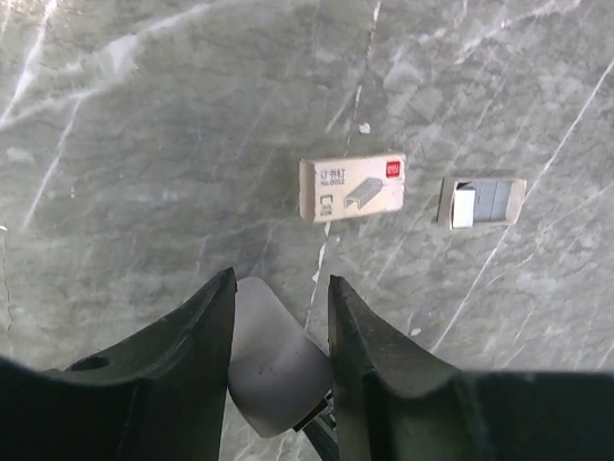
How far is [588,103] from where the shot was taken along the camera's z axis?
30.4 cm

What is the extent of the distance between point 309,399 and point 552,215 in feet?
0.863

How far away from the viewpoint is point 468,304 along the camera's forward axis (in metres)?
0.312

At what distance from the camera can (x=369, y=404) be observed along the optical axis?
66 millimetres

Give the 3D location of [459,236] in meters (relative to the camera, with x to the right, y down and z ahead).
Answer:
(0.098, 0.004, 0.287)

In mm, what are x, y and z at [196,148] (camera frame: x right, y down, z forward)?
(-49, -37, 199)

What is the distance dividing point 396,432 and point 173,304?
181mm

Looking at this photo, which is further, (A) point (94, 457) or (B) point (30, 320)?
(B) point (30, 320)

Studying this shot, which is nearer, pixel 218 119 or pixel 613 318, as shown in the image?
pixel 218 119

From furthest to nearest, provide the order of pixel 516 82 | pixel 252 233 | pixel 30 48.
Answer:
pixel 516 82 > pixel 252 233 > pixel 30 48

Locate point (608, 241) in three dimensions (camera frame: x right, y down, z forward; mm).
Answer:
(249, 9, 364)

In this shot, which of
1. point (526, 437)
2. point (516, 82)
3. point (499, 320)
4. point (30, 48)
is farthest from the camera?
point (499, 320)

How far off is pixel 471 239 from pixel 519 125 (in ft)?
0.255

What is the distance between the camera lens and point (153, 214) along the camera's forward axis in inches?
7.86

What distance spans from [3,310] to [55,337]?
2.4cm

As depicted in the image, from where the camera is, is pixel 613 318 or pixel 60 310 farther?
pixel 613 318

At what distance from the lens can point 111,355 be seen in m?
0.079

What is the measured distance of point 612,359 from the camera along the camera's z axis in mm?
426

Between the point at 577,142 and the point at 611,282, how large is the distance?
15.0cm

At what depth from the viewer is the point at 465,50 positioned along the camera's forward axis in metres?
0.247

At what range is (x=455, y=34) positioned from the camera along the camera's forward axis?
241 millimetres

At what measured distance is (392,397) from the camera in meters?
0.050

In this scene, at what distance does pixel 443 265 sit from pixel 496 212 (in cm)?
4.8
